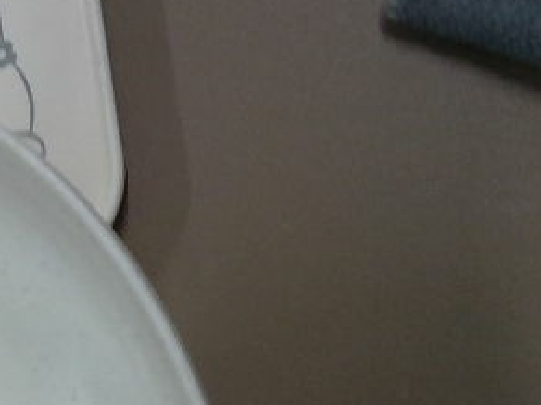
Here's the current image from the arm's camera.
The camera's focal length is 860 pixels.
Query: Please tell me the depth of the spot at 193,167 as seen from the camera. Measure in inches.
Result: 10.8 inches
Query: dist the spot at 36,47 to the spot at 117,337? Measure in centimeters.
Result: 14.0 centimeters
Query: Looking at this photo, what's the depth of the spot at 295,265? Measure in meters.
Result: 0.269 meters
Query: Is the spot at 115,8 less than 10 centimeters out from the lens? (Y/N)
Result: N
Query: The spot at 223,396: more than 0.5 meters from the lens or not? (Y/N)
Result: N
